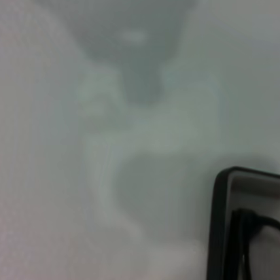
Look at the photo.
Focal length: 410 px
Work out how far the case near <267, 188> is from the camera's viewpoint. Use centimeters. Roughly 25.9 centimeters.
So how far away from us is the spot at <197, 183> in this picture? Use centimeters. It's roughly 25.4 centimeters from the lens.
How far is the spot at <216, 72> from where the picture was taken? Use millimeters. 277 millimeters, roughly.
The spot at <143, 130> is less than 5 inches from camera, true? No.
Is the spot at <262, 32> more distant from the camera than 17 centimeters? Yes.
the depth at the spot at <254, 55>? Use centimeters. Looks like 29.0 centimeters.
